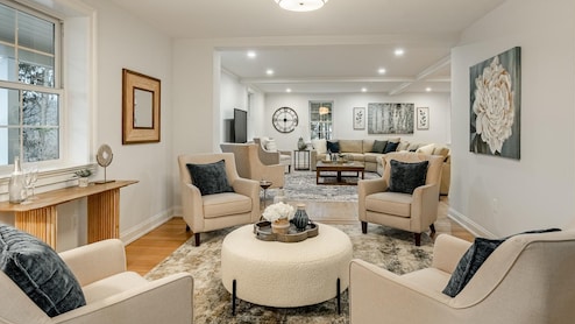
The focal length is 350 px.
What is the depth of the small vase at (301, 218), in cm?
252.0
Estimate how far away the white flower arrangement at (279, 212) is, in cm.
241.2
